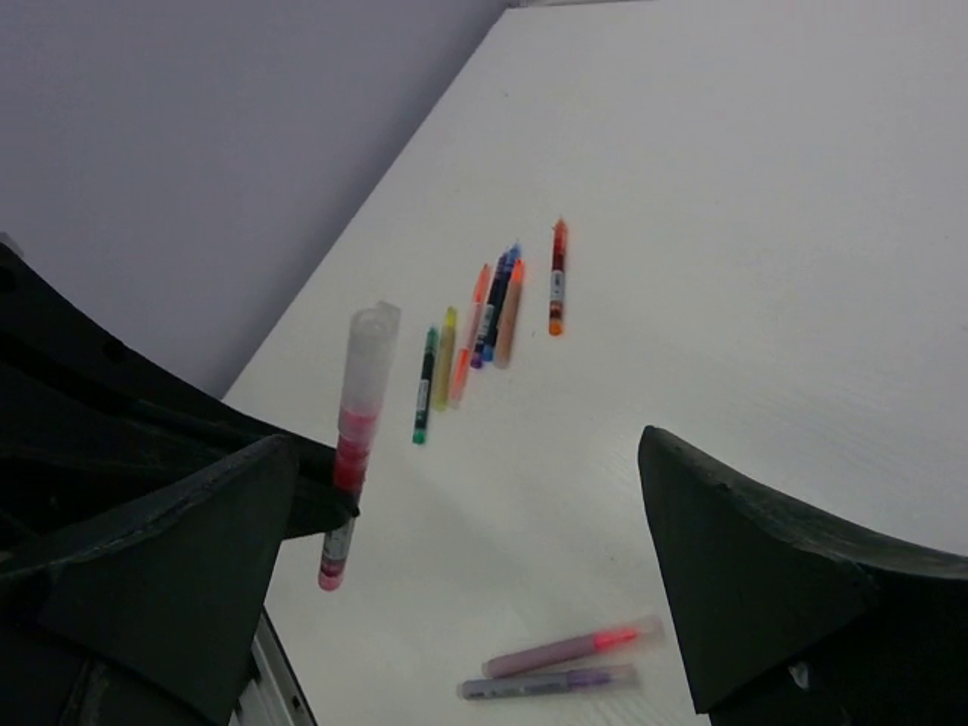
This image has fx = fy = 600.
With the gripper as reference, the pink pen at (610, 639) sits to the right.
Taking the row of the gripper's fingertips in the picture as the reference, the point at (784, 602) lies below it.
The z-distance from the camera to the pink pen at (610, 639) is 0.338m.
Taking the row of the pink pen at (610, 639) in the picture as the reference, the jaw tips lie above it.
